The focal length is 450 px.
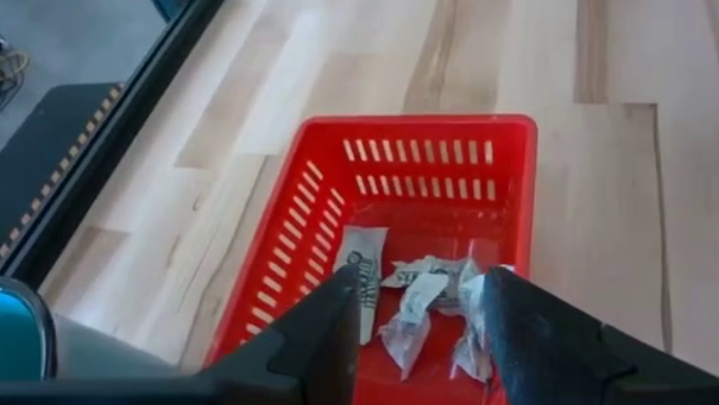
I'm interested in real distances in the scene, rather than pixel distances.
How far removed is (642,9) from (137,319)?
0.36 meters

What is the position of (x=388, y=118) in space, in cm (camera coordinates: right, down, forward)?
(1.4, -4.0, 21.3)

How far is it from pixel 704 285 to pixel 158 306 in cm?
27.7

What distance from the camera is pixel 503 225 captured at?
22.3 centimetres

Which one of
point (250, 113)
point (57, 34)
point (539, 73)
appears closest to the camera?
point (539, 73)

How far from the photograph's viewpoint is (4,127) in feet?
7.11

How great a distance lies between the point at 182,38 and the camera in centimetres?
40.6

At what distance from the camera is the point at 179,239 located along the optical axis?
0.949 feet

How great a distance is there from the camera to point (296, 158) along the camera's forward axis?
220 mm

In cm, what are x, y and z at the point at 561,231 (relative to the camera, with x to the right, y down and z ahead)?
(9.9, 1.4, 21.7)

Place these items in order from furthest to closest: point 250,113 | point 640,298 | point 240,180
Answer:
point 250,113 > point 240,180 > point 640,298

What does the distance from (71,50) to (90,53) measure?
0.16 metres

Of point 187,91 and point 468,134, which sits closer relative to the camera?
point 468,134

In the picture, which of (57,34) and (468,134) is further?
(57,34)

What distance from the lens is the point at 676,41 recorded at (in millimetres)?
256

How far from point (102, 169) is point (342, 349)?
32.7 centimetres

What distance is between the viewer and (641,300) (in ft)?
0.62

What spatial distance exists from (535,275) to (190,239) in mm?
203

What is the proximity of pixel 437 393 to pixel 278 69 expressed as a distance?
266 millimetres

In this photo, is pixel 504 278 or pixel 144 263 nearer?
pixel 504 278

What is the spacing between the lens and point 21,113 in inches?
86.06

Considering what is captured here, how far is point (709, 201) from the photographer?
202 millimetres

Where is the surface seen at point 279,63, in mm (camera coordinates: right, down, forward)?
(-62, -109, 359)
